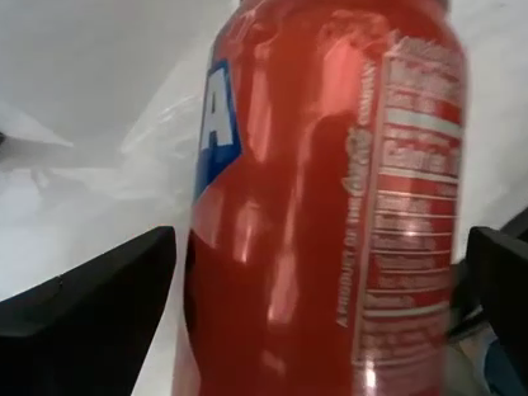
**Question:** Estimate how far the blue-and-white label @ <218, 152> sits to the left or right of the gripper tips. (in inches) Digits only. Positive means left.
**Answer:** 0.9

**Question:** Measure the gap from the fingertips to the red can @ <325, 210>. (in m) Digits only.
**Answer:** 0.037

